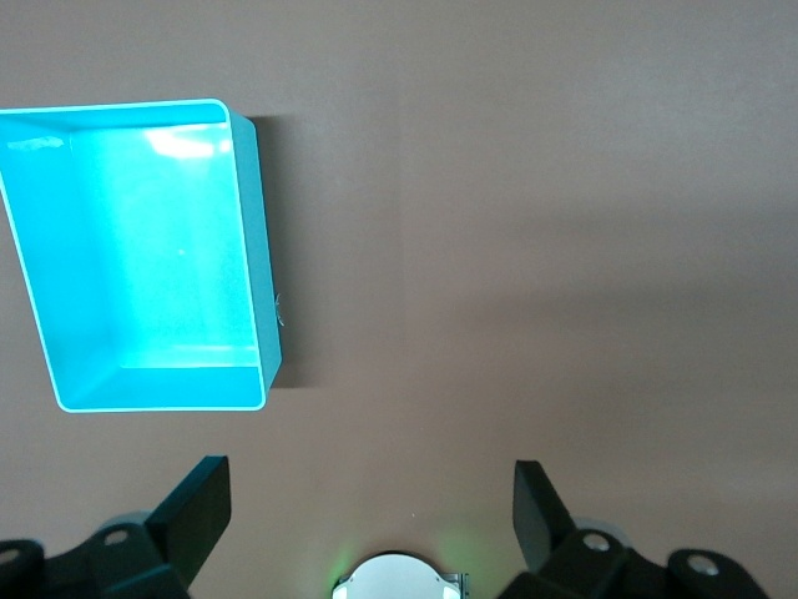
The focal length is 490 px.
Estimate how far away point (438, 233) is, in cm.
57.2
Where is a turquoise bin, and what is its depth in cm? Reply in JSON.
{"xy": [134, 200], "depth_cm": 57.5}
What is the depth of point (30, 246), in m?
0.52
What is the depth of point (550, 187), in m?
0.55
